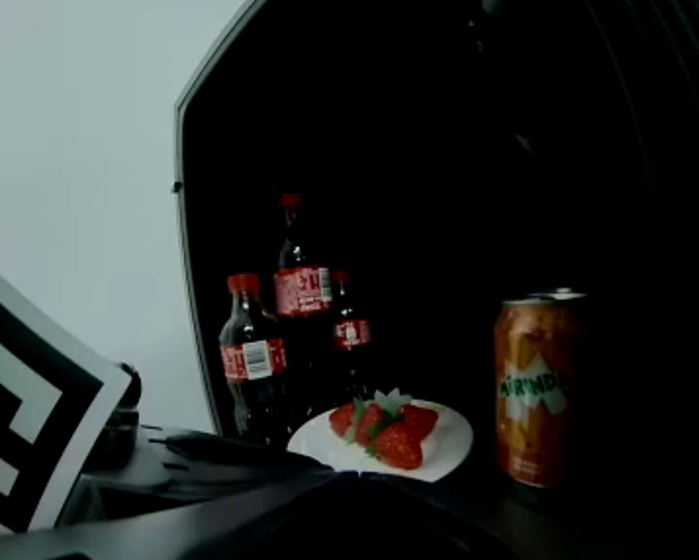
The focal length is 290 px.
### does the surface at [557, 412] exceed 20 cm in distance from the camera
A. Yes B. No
B

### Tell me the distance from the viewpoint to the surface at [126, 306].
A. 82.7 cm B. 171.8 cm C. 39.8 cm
C

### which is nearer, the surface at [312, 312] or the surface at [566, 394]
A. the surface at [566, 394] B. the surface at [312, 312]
A

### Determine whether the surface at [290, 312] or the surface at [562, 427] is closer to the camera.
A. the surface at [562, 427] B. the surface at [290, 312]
A

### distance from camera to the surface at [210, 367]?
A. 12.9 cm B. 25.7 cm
B

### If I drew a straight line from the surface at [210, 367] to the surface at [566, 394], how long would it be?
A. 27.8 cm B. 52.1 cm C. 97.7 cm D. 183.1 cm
A

